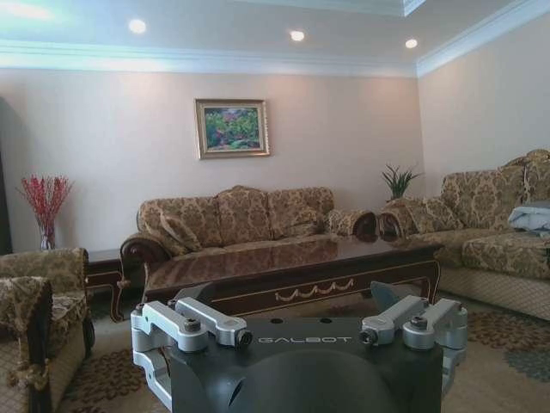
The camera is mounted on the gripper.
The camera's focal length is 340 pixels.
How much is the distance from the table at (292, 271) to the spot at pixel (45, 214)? 2.55 meters.
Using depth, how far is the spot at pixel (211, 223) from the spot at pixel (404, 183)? 2.34 meters.
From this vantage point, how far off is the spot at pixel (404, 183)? 4.06 meters.
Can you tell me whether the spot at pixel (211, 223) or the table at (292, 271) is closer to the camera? The table at (292, 271).
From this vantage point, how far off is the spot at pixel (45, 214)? 3.03 meters.
